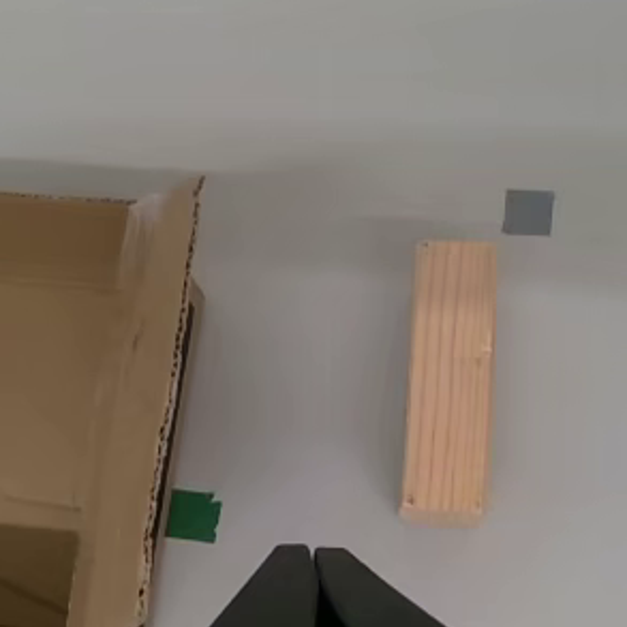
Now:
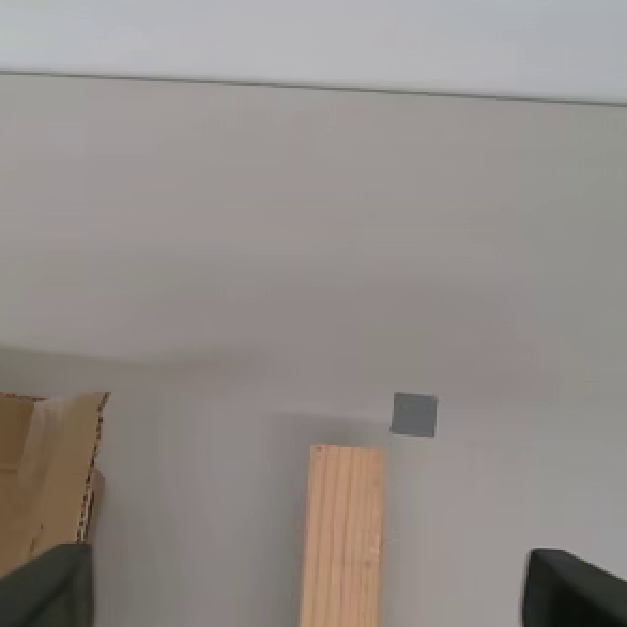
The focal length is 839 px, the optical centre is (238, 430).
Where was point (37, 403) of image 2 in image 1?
[132, 205]
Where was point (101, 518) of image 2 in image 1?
[202, 334]
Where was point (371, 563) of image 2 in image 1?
[481, 360]
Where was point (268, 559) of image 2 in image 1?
[373, 368]
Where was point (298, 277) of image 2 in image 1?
[399, 71]
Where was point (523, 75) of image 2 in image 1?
out of view
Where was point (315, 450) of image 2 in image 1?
[422, 246]
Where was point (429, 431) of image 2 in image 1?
[543, 229]
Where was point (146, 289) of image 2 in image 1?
[237, 97]
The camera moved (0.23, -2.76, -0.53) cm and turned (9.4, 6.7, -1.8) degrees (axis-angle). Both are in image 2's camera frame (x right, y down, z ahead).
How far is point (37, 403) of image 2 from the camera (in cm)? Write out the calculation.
In image 1: (132, 205)
Lens distortion: small
Without the rotation = (132, 205) rotated by (-9.4, -6.7, 1.8) degrees = (40, 340)
Disparity in y = 340 - 403 = -63 px
Pixels from centre = 340 - 430 = -90 px
Depth = (focal length × move down - pixels from centre × move ahead) / disparity = (839 × (-2.76) - (-90) × (-0.53)) / (-63) = (-2315.64 - 47.7) / (-63) = -2363.34 / (-63) = 37.5 cm
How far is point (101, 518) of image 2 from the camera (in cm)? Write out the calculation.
In image 1: (202, 334)
Lens distortion: small
Without the rotation = (202, 334) rotated by (-9.4, -6.7, 1.8) degrees = (104, 469)
Disparity in y = 469 - 518 = -49 px
Pixels from centre = 469 - 430 = 39 px
Depth = (focal length × move down - pixels from centre × move ahead) / disparity = (839 × (-2.76) - 39 × (-0.53)) / (-49) = (-2315.64 - (-20.67)) / (-49) = -2294.97 / (-49) = 46.8 cm
